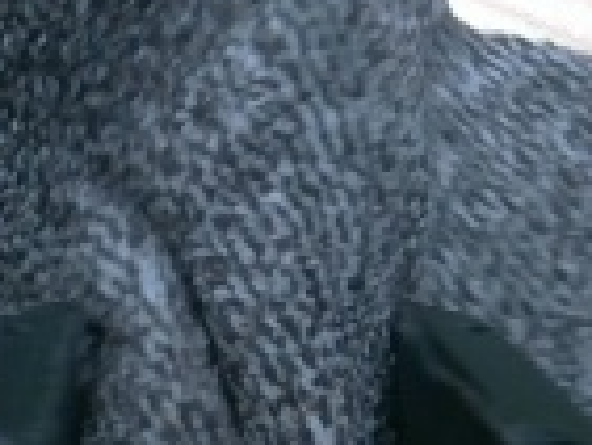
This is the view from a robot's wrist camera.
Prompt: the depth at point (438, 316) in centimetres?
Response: 10.2

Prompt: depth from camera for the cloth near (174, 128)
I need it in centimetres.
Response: 10.5

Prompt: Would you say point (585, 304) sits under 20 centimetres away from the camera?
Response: yes

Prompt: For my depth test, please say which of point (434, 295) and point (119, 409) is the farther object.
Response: point (434, 295)

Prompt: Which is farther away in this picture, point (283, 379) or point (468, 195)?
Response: point (468, 195)

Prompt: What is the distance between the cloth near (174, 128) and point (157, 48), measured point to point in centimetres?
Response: 1.1

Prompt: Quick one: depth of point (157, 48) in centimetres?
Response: 10.9

